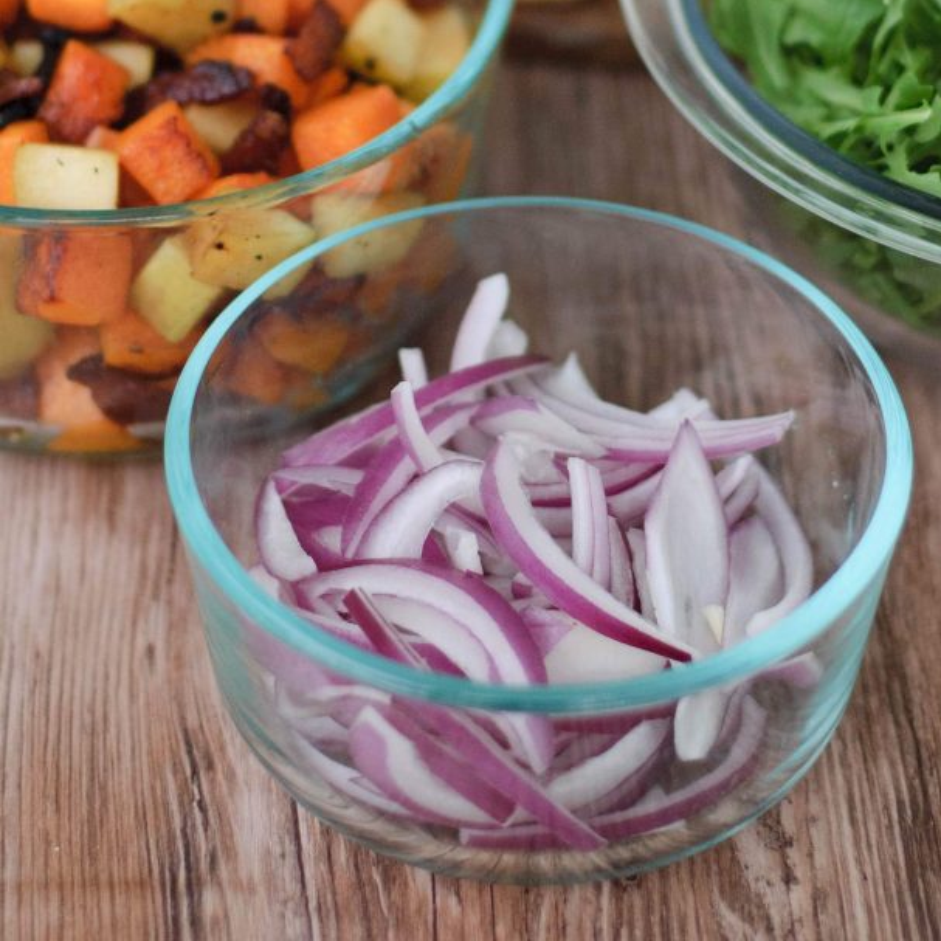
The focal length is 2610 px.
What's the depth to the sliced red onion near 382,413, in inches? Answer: 21.0 inches
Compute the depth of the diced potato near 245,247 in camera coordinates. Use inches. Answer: 21.3 inches
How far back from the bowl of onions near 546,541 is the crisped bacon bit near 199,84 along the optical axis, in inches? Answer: 3.1 inches
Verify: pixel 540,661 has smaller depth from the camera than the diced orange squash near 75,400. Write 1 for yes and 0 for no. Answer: 1
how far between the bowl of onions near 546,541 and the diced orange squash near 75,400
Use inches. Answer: 4.6 inches
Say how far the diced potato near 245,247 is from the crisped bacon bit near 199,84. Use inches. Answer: 1.8 inches
